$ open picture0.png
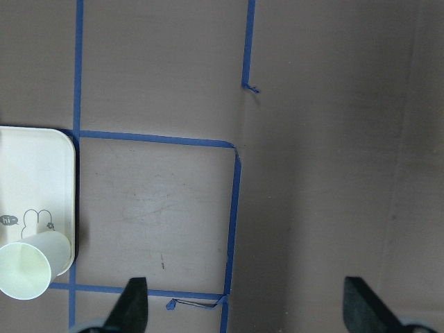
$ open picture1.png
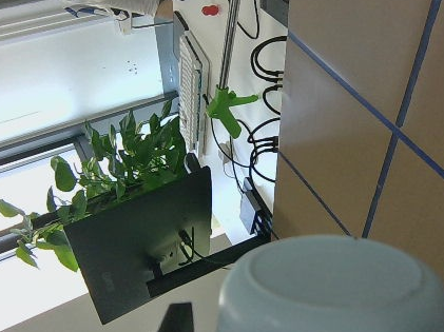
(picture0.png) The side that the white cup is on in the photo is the left.
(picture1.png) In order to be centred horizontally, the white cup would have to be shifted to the left.
